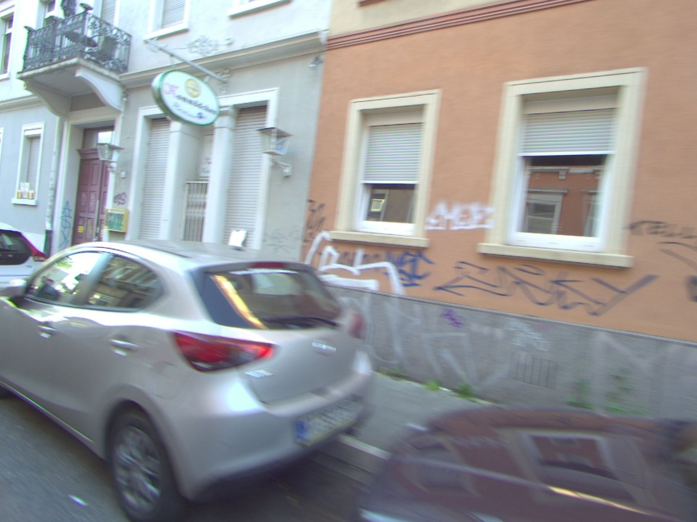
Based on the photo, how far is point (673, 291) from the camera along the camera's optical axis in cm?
399

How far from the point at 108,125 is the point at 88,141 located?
142cm

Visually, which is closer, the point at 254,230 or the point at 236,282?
the point at 236,282

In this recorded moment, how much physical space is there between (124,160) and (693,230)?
9.99 meters

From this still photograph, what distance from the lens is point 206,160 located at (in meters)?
8.81

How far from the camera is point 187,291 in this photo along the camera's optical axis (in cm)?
246

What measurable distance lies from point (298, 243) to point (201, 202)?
3206mm

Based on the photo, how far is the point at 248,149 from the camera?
25.4 ft

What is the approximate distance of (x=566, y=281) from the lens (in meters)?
4.52

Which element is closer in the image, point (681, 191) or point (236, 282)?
point (236, 282)

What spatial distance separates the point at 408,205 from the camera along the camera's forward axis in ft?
27.6

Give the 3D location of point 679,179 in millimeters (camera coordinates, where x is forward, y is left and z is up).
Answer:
(4035, -3232, 769)

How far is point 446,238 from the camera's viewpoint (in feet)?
17.4

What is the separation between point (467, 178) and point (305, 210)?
2.55 meters

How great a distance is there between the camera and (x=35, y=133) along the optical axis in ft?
39.9

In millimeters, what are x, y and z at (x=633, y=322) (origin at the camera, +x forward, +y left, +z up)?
(4146, -2870, -598)

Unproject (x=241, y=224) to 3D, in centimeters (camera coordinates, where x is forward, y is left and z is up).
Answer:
(774, 188, 61)

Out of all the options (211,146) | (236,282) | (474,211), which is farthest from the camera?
(211,146)

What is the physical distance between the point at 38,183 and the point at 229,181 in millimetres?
7213

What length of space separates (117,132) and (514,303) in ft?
30.0

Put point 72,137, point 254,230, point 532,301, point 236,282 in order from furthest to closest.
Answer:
point 72,137
point 254,230
point 532,301
point 236,282

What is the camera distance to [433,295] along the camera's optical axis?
535 cm
